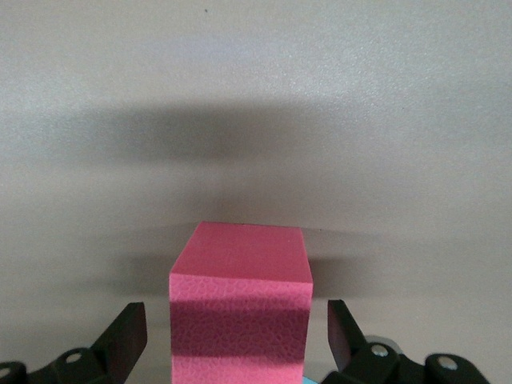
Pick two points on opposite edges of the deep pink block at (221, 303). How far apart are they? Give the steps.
Physical size ≈ 5.8 cm
Edges: (170, 303), (310, 303)
Apparent size = 310 - 170 = 140 px
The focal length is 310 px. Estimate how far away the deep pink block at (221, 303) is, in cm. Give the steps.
Distance from the camera = focal length × physical size / apparent size = 310 × 5.8 / 140 = 12.8 cm
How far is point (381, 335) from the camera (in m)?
0.195
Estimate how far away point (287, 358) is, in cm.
13.3
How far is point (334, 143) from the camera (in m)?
0.165
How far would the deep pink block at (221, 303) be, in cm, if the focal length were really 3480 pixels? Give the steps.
Distance from the camera = focal length × physical size / apparent size = 3480 × 5.8 / 140 = 144.2 cm
